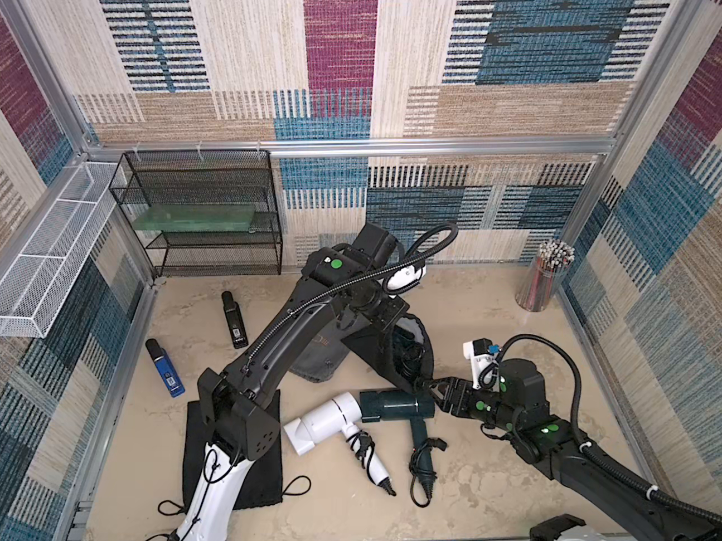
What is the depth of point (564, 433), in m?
0.618
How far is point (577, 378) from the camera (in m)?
0.719
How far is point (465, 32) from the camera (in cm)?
79.1
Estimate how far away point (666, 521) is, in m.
0.459
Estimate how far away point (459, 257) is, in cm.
126.5
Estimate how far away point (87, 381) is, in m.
0.963
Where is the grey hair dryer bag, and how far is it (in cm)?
(318, 360), 102.8 cm
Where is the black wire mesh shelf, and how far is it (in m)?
(192, 212), 1.089 m
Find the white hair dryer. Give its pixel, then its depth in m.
(322, 418), 0.889 m
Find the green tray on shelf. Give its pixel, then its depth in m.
(166, 218), 1.006 m
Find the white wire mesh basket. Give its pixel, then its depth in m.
(27, 297), 0.720 m
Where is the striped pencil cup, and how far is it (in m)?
(536, 292), 1.080 m
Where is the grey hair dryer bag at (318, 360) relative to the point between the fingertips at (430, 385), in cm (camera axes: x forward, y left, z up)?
18.4, 23.3, 2.9
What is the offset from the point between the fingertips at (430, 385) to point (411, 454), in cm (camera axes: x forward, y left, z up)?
1.9, 3.5, -14.4
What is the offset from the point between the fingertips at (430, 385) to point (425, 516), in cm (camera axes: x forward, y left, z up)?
-3.0, 1.7, -24.6
